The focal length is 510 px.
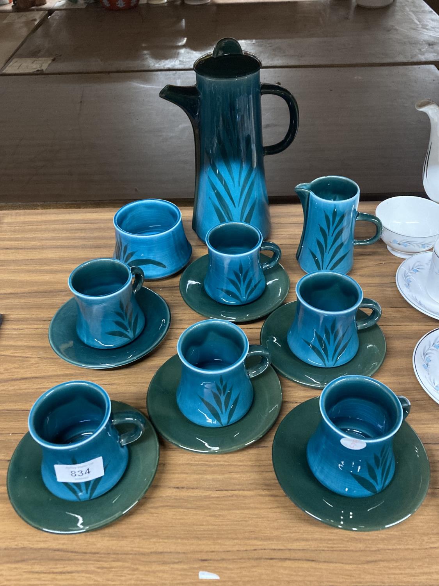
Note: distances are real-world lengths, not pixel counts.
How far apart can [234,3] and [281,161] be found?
1412mm

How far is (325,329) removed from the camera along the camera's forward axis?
601 millimetres

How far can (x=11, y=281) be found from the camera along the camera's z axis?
811mm

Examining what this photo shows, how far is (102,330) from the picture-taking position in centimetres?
65

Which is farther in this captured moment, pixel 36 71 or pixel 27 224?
pixel 36 71

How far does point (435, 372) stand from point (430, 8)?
7.47 feet

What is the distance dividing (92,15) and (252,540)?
8.95 feet

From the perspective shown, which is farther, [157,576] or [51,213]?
[51,213]

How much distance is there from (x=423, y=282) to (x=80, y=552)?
585 mm

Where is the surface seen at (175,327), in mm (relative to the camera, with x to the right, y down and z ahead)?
(-62, 49, 723)

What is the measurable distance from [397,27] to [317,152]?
3.28ft

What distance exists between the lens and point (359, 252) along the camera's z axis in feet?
2.77

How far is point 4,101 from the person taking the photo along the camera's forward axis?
1.91 meters

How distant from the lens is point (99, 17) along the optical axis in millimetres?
2549

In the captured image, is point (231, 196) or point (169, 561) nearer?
point (169, 561)

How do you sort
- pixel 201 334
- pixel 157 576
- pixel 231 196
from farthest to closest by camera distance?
1. pixel 231 196
2. pixel 201 334
3. pixel 157 576

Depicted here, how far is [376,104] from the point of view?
1797 millimetres

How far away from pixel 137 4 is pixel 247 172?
7.71 feet

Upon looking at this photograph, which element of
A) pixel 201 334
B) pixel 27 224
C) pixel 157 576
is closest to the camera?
pixel 157 576

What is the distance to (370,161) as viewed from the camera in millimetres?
1583

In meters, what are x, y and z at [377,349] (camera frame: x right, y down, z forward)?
(0.20, 0.07, 0.66)

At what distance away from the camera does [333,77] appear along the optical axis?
197 cm

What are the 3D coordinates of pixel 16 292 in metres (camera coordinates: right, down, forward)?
(-0.32, 0.00, 0.79)
